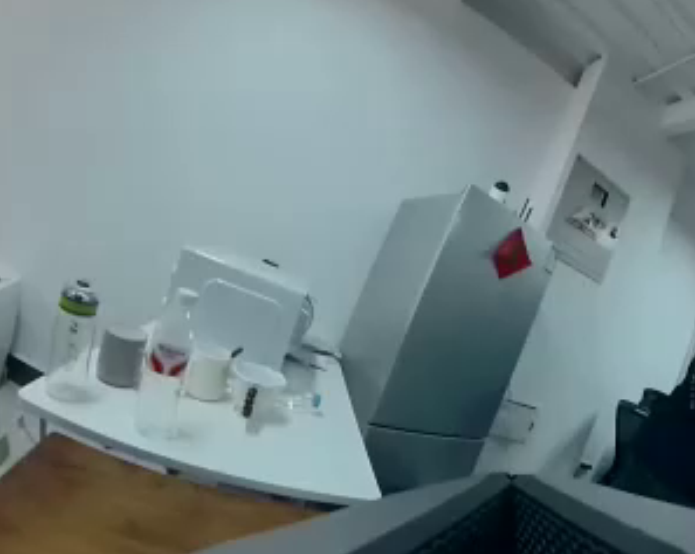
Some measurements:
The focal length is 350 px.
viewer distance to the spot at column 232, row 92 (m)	1.600
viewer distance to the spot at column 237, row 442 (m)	0.621
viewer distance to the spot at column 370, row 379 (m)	1.197
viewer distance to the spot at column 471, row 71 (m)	1.685
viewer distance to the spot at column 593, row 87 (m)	1.597
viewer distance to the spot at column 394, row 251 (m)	1.461
